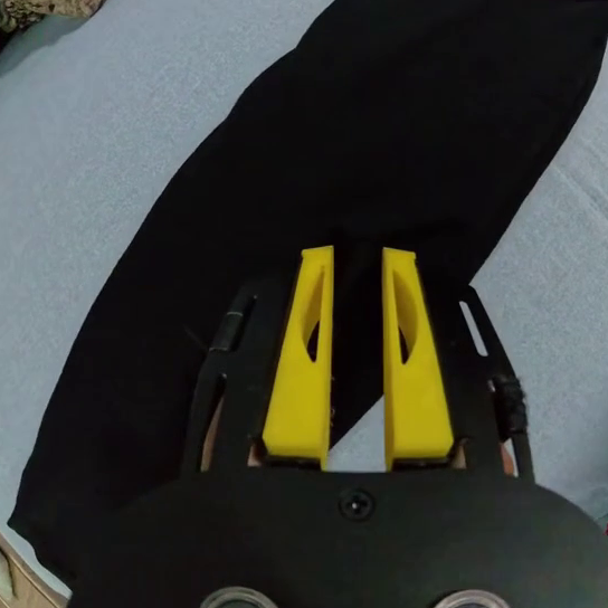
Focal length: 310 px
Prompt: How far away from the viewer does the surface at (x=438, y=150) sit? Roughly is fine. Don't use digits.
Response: seven inches

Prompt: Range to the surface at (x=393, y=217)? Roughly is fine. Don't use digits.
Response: seven inches

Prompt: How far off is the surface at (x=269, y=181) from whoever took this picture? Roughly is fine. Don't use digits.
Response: eight inches

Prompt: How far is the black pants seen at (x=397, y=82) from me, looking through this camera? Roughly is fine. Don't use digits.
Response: seven inches

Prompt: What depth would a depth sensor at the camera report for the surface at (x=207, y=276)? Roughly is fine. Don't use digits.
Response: eight inches

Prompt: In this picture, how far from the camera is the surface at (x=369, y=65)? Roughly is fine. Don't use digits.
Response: seven inches

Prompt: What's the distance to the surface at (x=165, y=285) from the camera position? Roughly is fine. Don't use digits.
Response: eight inches

